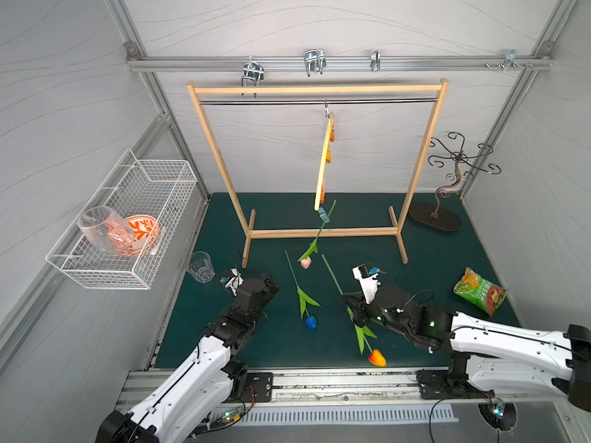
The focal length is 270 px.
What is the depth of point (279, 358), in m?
0.803
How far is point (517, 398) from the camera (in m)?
0.746
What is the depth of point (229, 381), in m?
0.621
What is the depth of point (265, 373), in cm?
77.1
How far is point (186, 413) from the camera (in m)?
0.522
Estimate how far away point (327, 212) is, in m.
0.738
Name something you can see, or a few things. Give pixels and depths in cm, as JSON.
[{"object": "blue tulip flower", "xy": [312, 322], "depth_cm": 83.9}, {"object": "brown metal mug tree", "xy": [422, 213], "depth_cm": 114.5}, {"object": "white wire basket", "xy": [151, 197], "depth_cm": 78.9}, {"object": "aluminium base rail", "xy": [312, 389], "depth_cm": 76.2}, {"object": "clear drinking glass", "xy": [201, 268], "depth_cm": 98.8}]
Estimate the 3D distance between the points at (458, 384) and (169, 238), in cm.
79.6
